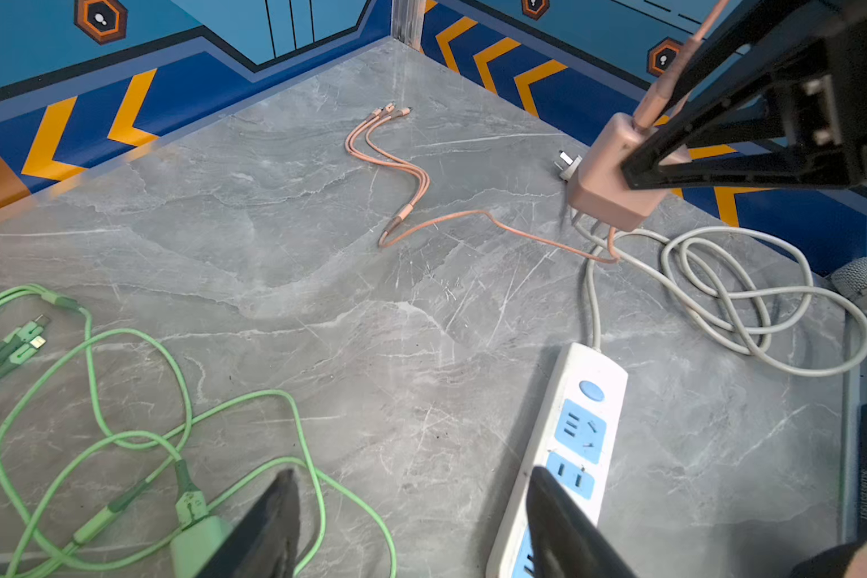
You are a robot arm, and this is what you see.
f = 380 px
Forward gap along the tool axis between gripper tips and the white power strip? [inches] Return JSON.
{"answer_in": 5.4}
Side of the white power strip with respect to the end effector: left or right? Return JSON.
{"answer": "right"}
